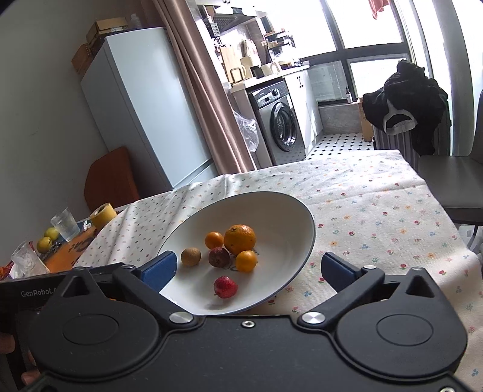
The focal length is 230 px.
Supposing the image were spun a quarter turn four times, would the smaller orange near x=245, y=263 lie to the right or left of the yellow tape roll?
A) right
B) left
A
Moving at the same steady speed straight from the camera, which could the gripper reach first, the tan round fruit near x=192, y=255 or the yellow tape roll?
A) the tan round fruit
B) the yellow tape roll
A
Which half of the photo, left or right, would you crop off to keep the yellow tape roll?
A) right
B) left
A
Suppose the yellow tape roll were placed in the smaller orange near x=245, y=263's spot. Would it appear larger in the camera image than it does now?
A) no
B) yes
B
